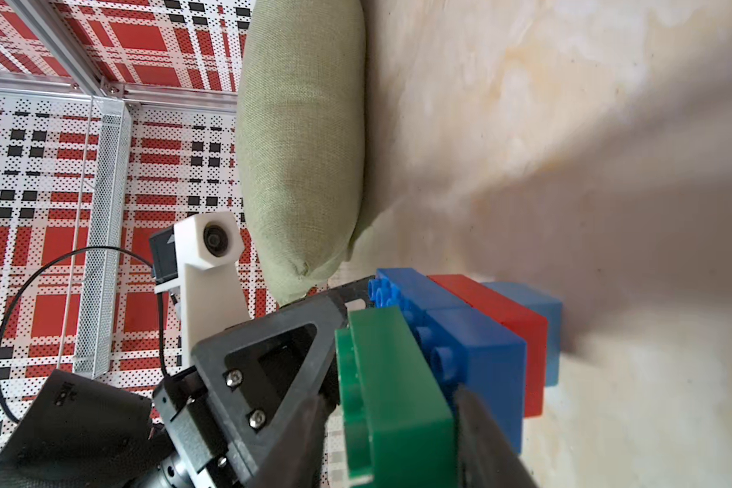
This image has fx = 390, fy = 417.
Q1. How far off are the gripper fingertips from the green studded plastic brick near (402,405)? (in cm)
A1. around 1.4 cm

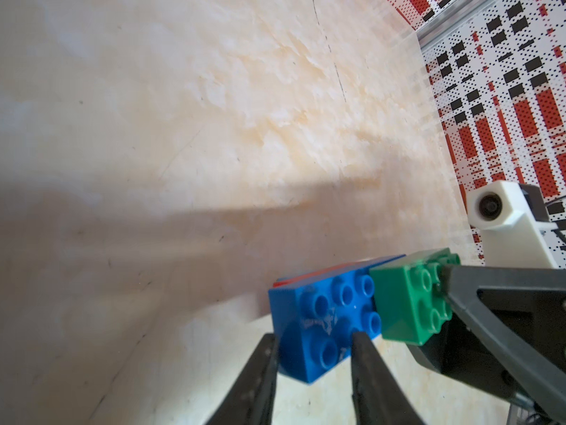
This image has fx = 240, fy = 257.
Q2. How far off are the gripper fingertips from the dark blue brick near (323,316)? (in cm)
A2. around 1.3 cm

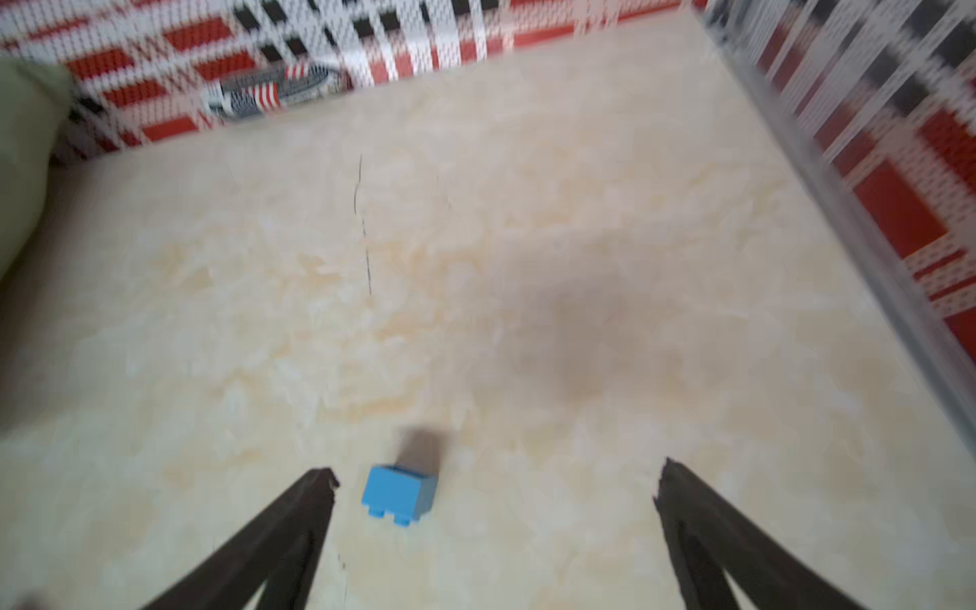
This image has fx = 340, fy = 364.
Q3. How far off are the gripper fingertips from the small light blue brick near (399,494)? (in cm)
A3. around 12.4 cm

